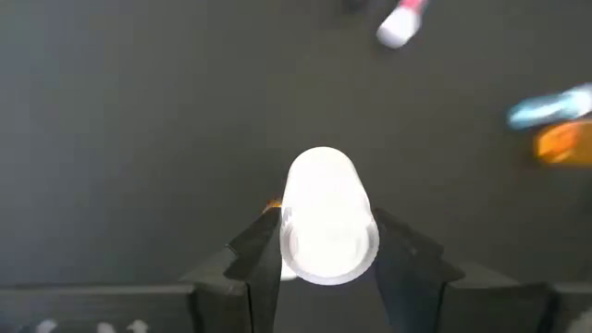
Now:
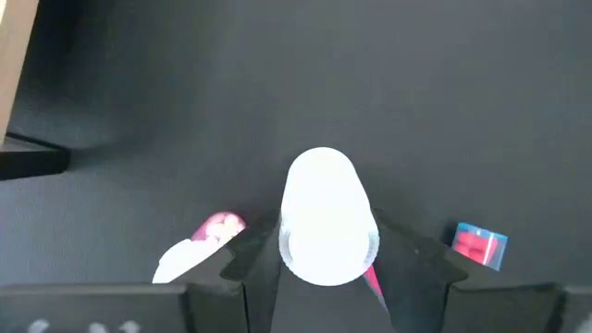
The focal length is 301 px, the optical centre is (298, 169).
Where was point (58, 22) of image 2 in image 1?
out of view
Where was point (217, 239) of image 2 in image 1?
out of view
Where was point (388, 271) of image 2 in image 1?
on the gripper
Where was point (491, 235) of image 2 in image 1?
out of view
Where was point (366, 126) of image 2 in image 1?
out of view
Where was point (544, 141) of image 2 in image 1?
out of view
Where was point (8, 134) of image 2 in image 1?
out of view
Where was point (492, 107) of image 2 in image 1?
out of view
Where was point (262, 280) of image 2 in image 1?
on the gripper
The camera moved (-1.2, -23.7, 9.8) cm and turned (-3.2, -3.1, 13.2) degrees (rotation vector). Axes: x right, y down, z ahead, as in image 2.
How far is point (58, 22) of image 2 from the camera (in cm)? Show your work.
Same point in image 1: out of view, so can't triangulate
Estimated depth ≈ 13.6 cm
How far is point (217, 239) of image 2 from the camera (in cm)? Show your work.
Same point in image 1: out of view, so can't triangulate
Estimated depth ≈ 13.4 cm
